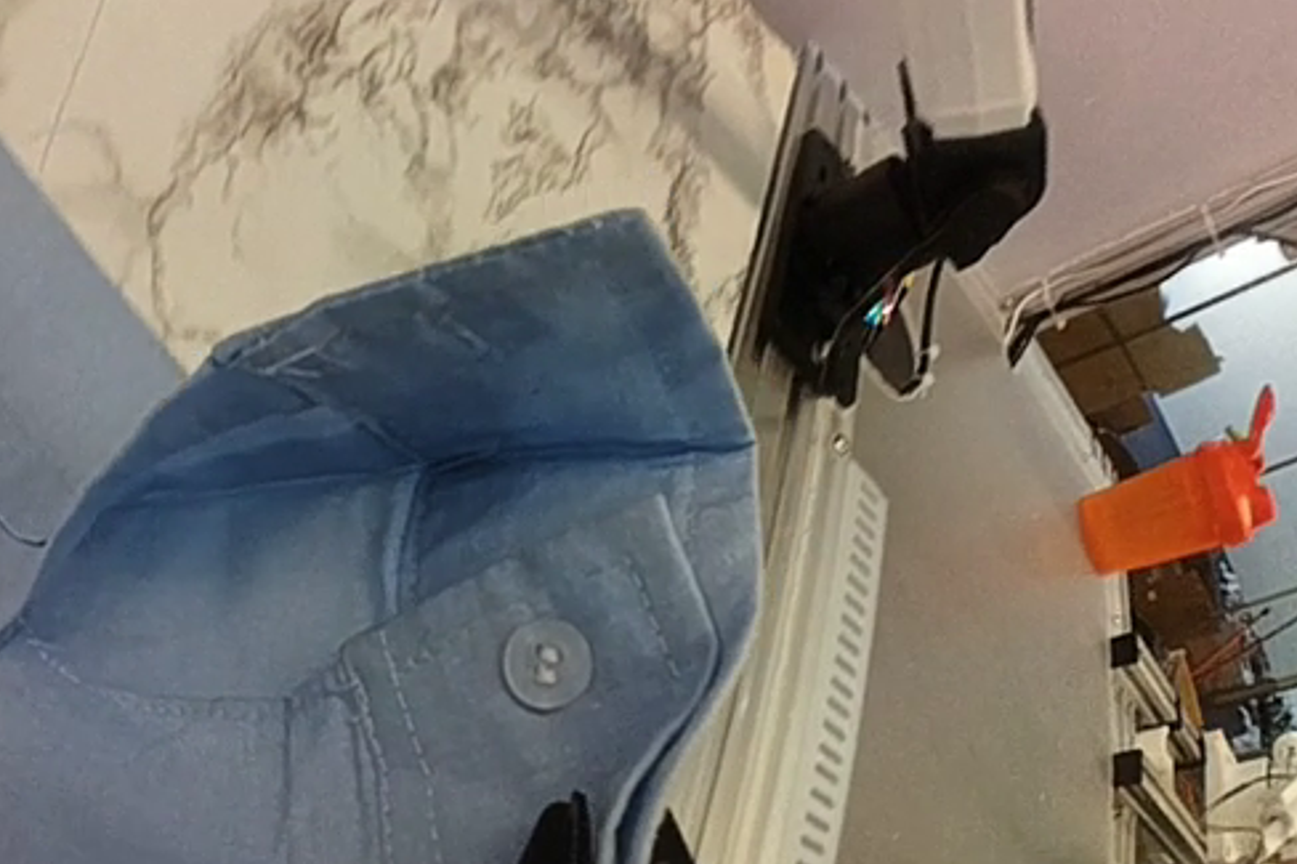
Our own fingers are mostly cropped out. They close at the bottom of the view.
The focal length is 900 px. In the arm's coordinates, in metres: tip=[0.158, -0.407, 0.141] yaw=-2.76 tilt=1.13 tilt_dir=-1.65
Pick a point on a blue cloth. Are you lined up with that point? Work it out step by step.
Blue cloth: at (168, 716)
Spot straight below the gripper: (258, 819)
Offset right in the picture ~ -0.019 m
Offset up in the picture ~ 0.020 m
Picture right, in the arm's axes = (cos(yaw), sin(yaw)) = (cos(-2.76), sin(-2.76)) = (-0.928, -0.372)
Picture up, in the arm's axes = (-sin(yaw), cos(yaw)) = (0.372, -0.928)
Move = offset right * picture right + offset up * picture up = -0.019 * (-0.928, -0.372) + 0.020 * (0.372, -0.928) = (0.025, -0.011) m
New position = tip + move = (0.158, -0.407) + (0.025, -0.011) = (0.183, -0.418) m
Distance to move = sqrt(0.025**2 + (-0.011)**2) = 0.027 m
Lined up (within 0.02 m)? 0.027 >= 0.02, so no
